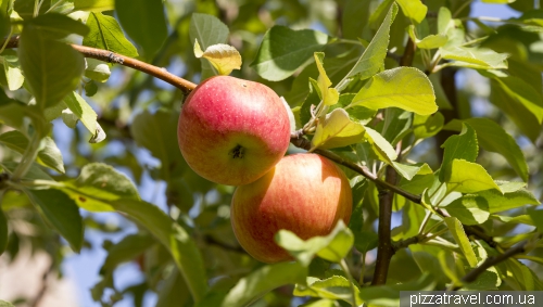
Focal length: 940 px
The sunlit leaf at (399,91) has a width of 24 mm.
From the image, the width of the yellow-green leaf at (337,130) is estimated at 22 mm.
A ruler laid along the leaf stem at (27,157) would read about 29 mm.
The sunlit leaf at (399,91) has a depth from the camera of 580 mm.
